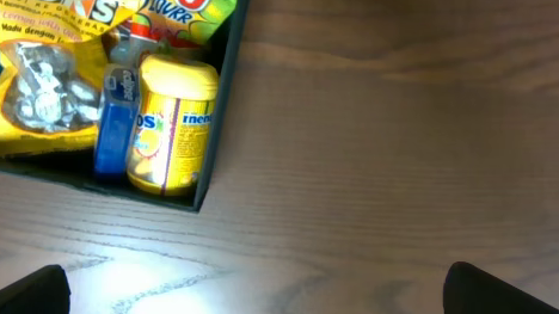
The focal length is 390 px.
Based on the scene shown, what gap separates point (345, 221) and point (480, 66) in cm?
18.3

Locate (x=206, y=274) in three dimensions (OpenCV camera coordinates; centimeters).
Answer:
(-6.6, 10.4, 34.3)

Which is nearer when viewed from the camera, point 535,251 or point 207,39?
point 207,39

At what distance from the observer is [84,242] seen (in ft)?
1.076

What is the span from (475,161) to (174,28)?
0.287 meters

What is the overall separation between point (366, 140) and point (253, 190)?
109mm

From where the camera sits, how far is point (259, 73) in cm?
33.5

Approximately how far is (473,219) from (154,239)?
0.947ft

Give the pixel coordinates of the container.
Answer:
(51, 170)

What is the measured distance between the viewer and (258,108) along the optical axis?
0.337 meters

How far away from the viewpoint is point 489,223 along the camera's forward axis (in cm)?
36.9

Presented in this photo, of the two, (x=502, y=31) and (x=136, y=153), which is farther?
(x=502, y=31)

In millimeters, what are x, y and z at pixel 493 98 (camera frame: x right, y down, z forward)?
(191, -53, 360)

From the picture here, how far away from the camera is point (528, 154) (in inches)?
14.48

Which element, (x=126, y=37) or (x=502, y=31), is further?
(x=502, y=31)

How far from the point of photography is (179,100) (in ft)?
0.819

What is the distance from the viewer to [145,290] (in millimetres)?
338

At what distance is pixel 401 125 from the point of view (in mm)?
352
